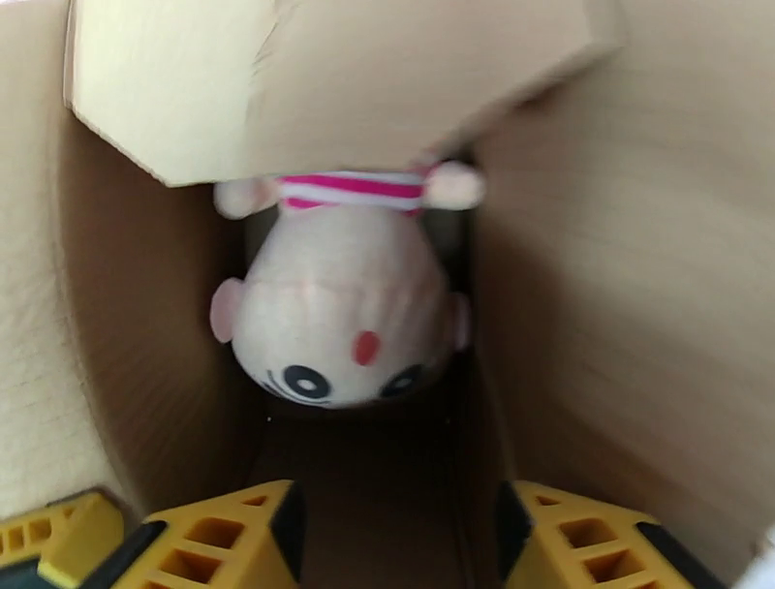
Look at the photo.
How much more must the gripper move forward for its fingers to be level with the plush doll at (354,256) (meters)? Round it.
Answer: 0.05 m or so.
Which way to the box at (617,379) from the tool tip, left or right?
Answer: Looks like right.
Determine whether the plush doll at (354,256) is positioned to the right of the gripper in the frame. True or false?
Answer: false
